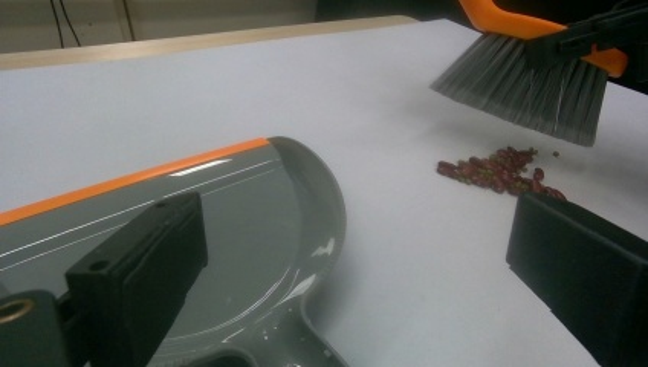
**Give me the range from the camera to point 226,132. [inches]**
10.7 in.

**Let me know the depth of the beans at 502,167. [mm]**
286 mm.

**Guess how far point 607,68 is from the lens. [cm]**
25.1 cm.

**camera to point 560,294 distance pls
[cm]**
7.3 cm.

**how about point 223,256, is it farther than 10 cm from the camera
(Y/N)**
Y.

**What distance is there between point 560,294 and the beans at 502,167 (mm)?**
240 mm.

